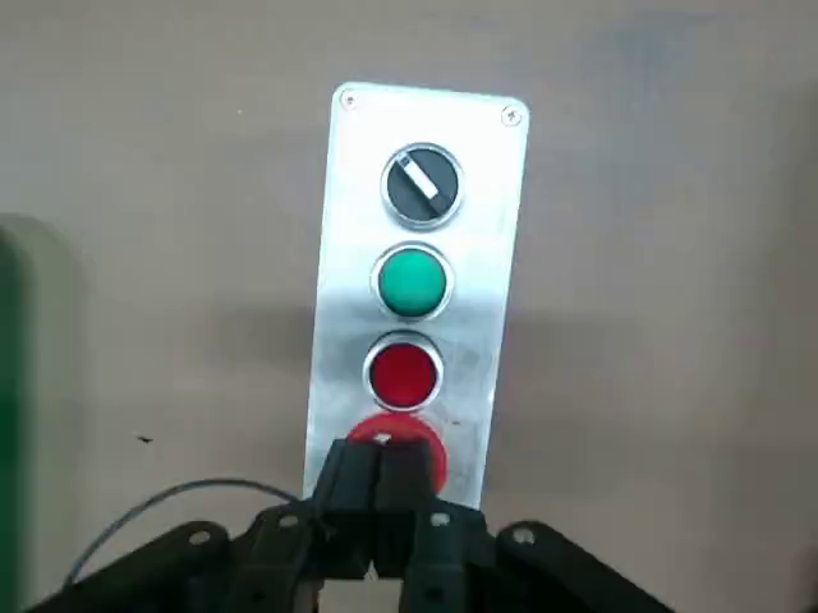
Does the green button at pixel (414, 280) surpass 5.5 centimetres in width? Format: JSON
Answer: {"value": false}
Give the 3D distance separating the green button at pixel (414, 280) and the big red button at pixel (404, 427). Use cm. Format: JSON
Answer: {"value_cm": 5.2}
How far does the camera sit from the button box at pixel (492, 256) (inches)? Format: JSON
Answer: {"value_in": 7.1}
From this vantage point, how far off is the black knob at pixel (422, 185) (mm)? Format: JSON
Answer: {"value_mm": 160}
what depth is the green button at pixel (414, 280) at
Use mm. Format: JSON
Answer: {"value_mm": 173}
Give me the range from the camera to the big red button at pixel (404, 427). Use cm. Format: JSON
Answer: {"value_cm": 17.5}
